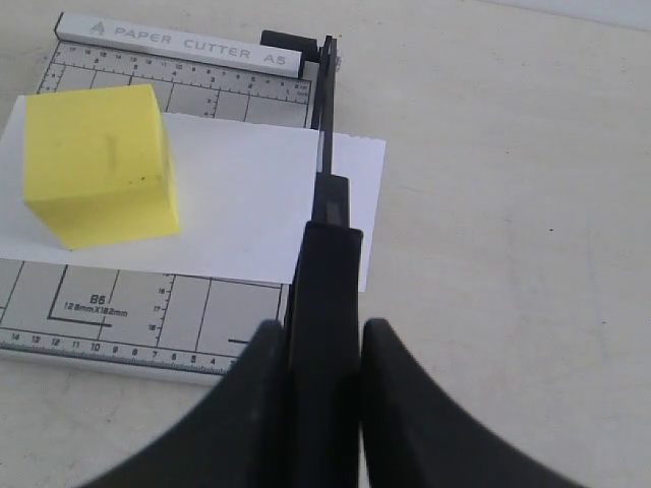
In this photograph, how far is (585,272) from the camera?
13.74 inches

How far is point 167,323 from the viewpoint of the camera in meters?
0.27

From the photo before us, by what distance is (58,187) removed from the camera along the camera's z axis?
0.23 meters

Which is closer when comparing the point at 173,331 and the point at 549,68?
the point at 173,331

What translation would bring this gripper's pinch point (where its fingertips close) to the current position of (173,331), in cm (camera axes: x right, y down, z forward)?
(-8.1, 2.7, 15.1)

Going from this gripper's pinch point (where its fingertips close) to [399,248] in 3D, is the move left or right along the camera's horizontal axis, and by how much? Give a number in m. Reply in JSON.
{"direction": "right", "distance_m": 0.052}

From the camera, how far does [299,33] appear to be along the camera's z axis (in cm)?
41.9

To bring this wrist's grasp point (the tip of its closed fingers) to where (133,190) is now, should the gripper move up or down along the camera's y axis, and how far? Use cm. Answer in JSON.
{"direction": "up", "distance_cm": 4.7}

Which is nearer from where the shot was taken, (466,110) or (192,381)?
(192,381)

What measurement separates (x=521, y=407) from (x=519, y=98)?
0.24 metres

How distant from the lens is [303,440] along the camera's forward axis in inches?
2.75

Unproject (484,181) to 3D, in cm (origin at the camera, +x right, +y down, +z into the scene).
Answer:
(11.9, -3.0, 37.4)

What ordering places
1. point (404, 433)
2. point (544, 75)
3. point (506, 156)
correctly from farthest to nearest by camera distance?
point (544, 75), point (506, 156), point (404, 433)

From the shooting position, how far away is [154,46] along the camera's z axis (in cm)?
34.3

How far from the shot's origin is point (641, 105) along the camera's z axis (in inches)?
16.53

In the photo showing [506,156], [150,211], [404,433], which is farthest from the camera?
[506,156]

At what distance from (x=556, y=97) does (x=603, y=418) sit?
0.812 feet

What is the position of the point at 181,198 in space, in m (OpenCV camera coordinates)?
(-0.086, -0.014, 0.304)

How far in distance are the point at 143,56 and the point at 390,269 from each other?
0.22 metres

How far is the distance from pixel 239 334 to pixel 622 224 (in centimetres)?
28.6

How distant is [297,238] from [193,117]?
109mm

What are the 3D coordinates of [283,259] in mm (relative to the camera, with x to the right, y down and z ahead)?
(-24, 22, 293)

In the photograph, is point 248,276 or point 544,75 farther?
point 544,75

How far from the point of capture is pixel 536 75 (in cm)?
42.3

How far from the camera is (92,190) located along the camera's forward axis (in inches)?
9.29

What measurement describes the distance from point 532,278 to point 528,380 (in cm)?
6.9

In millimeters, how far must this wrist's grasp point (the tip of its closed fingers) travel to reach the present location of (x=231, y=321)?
165
